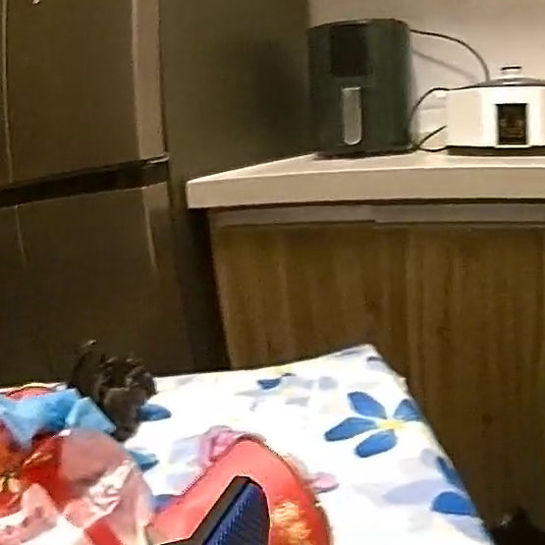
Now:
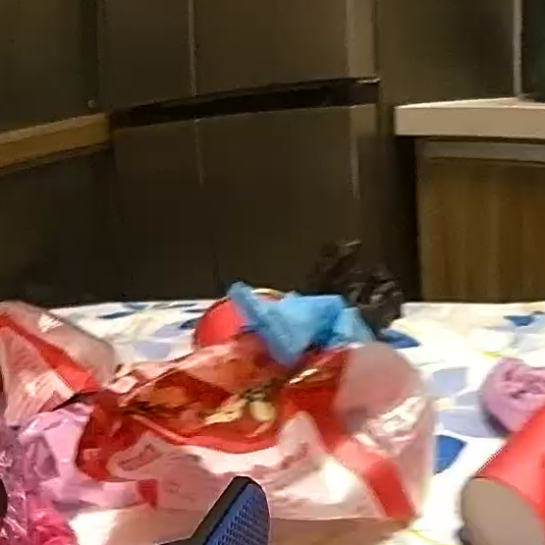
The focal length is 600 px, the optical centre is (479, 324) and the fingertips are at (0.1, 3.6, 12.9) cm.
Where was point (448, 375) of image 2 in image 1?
[189, 441]
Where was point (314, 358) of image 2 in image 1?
[39, 444]
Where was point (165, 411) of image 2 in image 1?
out of view
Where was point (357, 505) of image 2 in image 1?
out of view
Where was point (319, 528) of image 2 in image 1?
out of view
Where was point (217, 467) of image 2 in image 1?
out of view
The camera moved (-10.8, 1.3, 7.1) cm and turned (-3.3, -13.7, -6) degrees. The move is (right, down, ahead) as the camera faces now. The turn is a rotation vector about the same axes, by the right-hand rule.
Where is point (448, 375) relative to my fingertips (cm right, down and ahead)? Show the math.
Same point in image 1: (189, 441)
Lens distortion: too large to triangulate
Depth ~ 39.7 cm
Right of the camera = (x - centre x) * depth / focal length = (448 - 479) * 39.7 / 600 = -2.1 cm
Down from the camera = (y - centre y) * depth / focal length = (375 - 324) * 39.7 / 600 = 3.4 cm
Offset = (right, down, depth) - fingertips = (-2.1, 3.4, 39.7) - (0.1, 3.6, 12.9) = (-2.2, -0.2, 26.8) cm
Is that point where the fingertips would close? no
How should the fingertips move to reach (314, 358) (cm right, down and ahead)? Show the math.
Same point in image 1: (39, 444)
Lens distortion: too large to triangulate
Depth ~ 23.7 cm
Right of the camera ~ -6.7 cm
Down from the camera ~ 1.4 cm
Offset = (right, down, depth) - fingertips = (-6.7, 1.4, 23.7) - (0.1, 3.6, 12.9) = (-6.8, -2.2, 10.8) cm
Is that point where the fingertips would close? no
